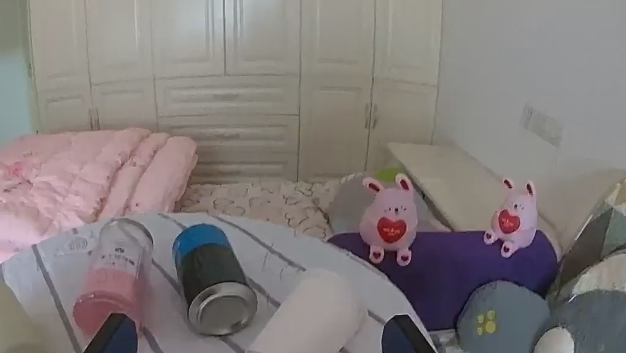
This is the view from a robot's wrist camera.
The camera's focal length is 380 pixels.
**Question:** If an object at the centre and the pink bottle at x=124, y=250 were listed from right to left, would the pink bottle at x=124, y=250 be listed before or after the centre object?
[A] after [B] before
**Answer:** [A]

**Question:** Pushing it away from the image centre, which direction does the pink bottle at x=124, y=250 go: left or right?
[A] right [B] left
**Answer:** [B]

